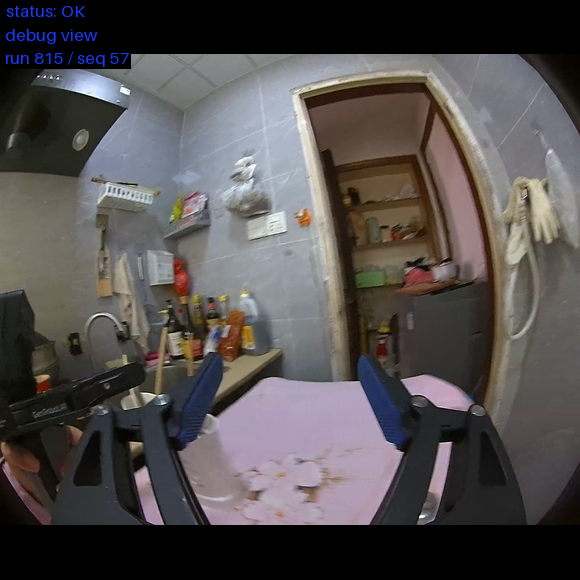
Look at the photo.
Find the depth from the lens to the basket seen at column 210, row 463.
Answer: 7.2 inches
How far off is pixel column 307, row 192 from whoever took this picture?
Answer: 31.9 inches
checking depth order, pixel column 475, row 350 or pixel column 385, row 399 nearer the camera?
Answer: pixel column 385, row 399
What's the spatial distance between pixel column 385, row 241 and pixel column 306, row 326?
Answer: 56.3 inches
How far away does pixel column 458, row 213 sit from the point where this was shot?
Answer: 45.6 inches
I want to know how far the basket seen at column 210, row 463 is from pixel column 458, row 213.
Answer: 70.5 inches
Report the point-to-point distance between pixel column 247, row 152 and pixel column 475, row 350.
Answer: 62.6 inches
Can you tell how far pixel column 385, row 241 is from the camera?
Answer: 73.1 inches
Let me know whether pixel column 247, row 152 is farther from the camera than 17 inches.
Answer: yep
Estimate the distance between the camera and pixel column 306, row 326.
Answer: 33.9 inches
